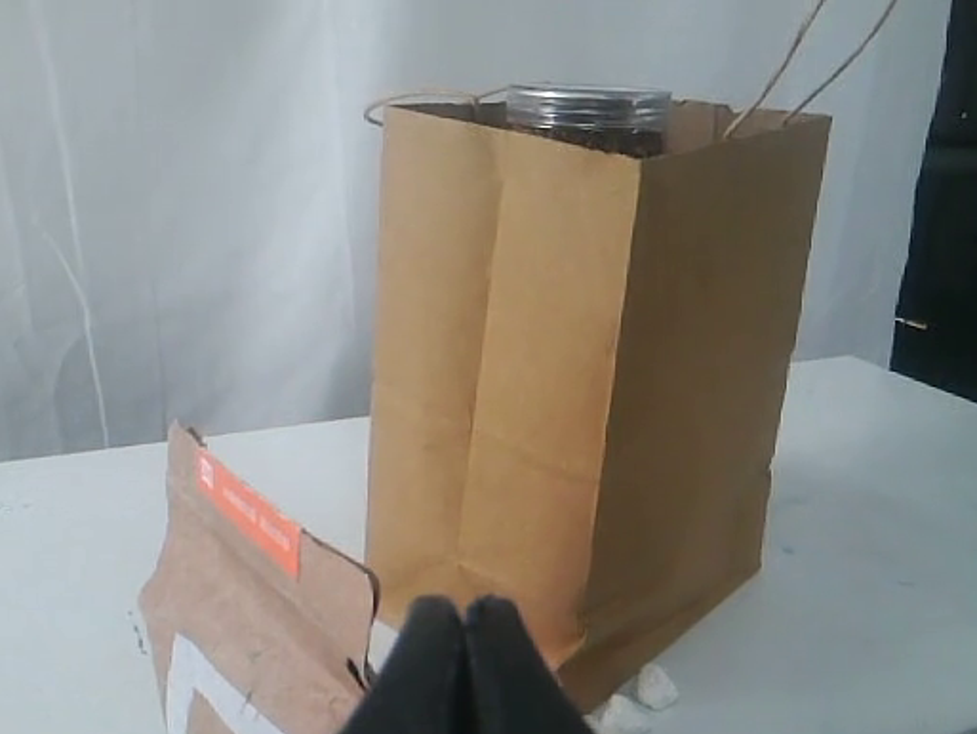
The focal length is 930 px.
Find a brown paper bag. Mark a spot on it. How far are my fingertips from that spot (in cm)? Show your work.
Where the fingertips would meet: at (462, 665), depth: about 12.0 cm
Brown paper bag: at (589, 319), depth: about 36.4 cm
Ahead = object depth - fingertip depth = 36.4 - 12.0 = 24.4 cm
Right of the fingertips: about 5.3 cm
Down from the fingertips: about -6.9 cm
Straight-line distance = sqrt(ahead^2 + right^2 + down^2) = sqrt(24.4^2 + 5.3^2 + (-6.9)^2) = 25.9 cm
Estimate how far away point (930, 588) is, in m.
0.57
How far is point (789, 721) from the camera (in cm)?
44.8
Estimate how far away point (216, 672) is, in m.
0.29
